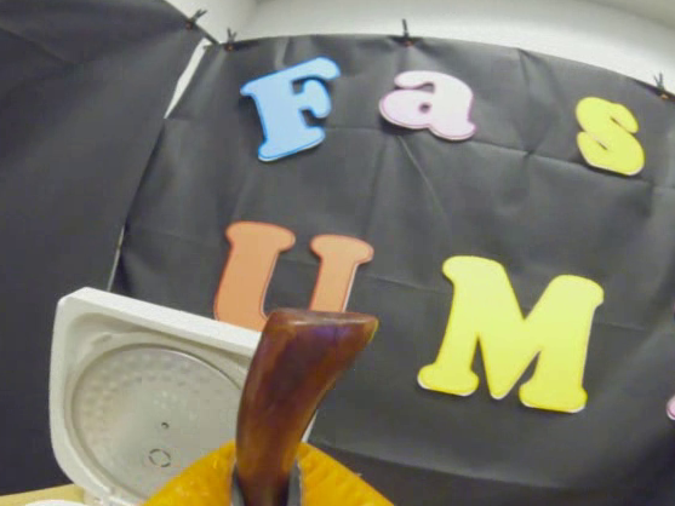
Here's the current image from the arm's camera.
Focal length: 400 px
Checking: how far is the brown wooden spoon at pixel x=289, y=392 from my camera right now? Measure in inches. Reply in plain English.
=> Looks like 3.7 in.
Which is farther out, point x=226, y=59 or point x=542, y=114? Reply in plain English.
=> Point x=226, y=59 sits farther back.
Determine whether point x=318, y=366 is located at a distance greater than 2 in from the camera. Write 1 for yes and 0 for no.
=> 1
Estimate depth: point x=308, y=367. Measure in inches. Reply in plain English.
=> About 3.7 in from the camera.
